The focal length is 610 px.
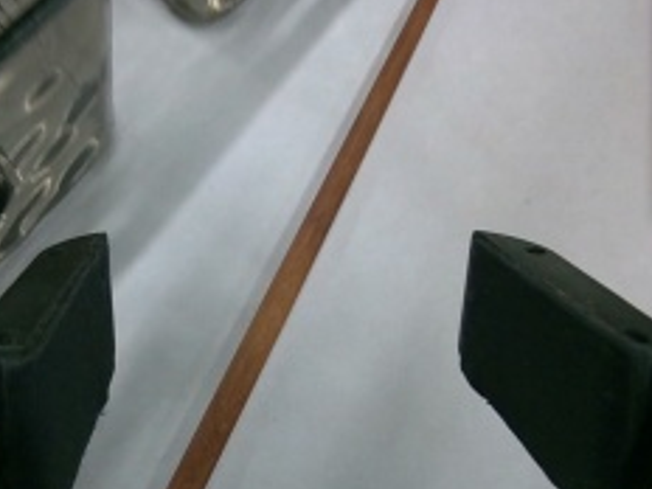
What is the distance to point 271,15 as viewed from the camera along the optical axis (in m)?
0.171

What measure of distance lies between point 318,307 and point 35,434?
99 mm

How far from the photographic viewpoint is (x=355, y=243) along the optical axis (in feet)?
0.542

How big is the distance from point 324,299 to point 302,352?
0.59 inches

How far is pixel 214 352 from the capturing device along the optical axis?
0.148 meters

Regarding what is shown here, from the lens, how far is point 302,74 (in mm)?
171

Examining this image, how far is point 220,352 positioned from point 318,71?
0.082 m

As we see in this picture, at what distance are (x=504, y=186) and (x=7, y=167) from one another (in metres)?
0.134

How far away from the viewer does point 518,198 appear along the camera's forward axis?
183 mm

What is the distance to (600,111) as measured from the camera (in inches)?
7.82

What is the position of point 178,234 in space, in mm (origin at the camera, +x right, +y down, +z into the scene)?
(-37, -2, 151)

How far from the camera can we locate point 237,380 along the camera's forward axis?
14.8 cm

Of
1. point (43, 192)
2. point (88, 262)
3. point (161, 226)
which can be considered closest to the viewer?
point (88, 262)

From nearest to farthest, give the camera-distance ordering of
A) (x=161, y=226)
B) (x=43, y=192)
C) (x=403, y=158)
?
(x=43, y=192), (x=161, y=226), (x=403, y=158)

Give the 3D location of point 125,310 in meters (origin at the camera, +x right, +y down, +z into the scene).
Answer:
(-0.049, 0.016, 0.143)

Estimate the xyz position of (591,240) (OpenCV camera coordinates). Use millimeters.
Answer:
(75, -1, 188)

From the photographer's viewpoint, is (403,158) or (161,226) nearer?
(161,226)

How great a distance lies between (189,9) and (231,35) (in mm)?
14

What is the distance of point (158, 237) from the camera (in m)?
0.149

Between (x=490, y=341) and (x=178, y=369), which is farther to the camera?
(x=178, y=369)

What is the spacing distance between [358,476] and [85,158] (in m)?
0.101

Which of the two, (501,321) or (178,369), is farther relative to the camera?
(178,369)

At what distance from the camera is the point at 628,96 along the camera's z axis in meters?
0.203
